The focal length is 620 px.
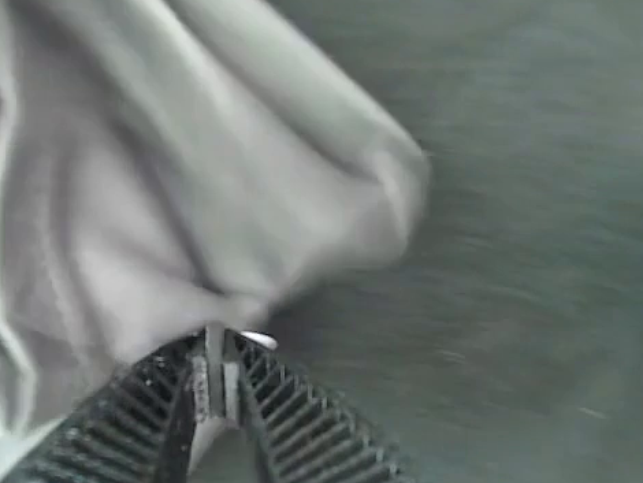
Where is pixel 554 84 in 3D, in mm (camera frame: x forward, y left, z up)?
(136, -49, 33)

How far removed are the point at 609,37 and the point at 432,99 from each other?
0.121 ft

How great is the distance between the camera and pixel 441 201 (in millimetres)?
143

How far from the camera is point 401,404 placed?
0.163m

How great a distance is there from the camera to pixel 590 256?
5.81 inches

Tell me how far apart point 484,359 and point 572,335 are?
2.1cm

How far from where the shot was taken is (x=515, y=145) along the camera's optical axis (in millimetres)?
140

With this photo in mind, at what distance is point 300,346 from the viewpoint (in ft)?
0.534

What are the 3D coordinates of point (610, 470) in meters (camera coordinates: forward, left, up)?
(0.163, -0.073, -0.058)

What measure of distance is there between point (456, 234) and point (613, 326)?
0.044m

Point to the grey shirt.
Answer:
(126, 184)

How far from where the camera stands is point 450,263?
0.483 ft

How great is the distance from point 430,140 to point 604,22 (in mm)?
41

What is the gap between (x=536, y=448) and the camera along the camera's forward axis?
0.161 meters

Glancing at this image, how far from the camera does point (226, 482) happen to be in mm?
166
